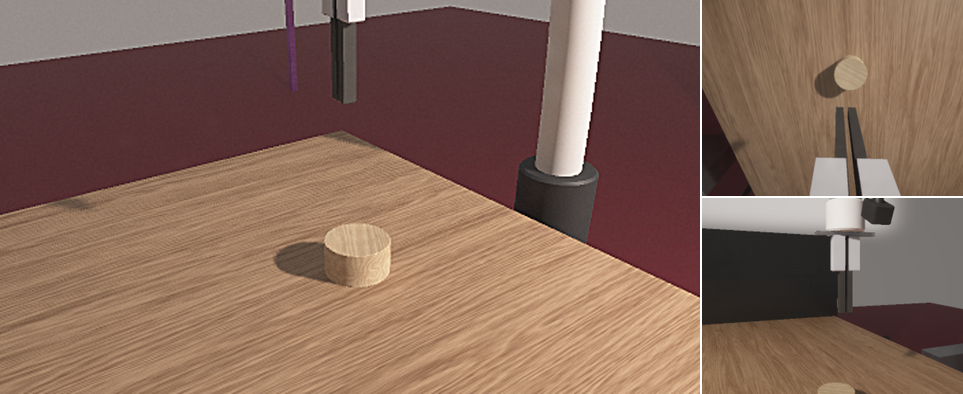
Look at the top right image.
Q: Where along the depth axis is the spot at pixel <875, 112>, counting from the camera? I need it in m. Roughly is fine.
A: Around 0.33 m.
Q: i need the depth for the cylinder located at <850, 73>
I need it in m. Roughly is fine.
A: The depth is 0.26 m.
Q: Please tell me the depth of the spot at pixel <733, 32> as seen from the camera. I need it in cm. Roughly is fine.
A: Somewhere near 27 cm.
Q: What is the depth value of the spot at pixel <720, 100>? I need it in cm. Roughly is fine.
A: It's 33 cm away.
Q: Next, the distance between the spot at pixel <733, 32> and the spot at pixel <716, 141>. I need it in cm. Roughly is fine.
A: roughly 125 cm
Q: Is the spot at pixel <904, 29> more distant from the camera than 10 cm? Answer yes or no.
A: Yes.
